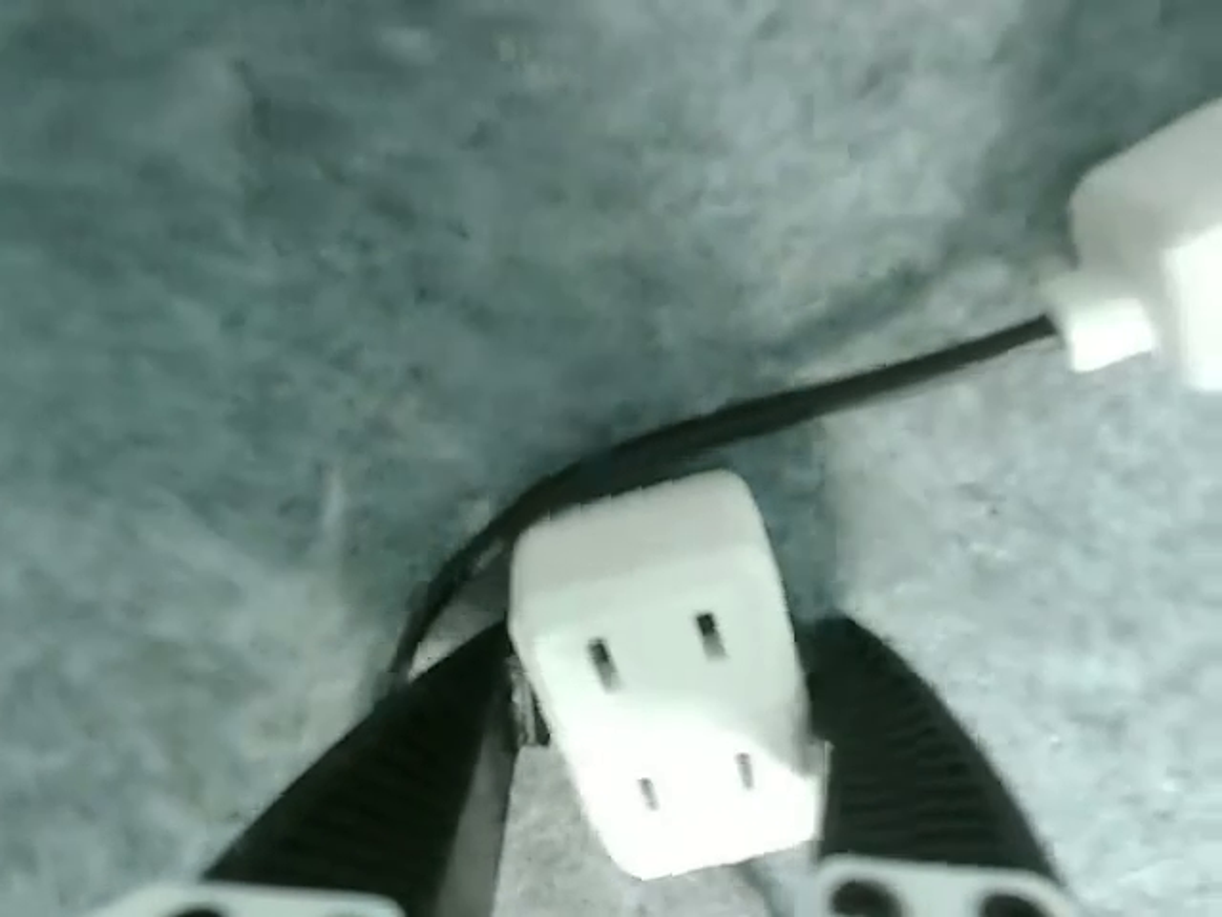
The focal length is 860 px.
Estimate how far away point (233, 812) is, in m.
0.131
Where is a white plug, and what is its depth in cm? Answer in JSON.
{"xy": [652, 629], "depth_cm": 9.6}
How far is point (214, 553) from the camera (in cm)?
11.1
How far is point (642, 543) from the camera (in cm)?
10.1
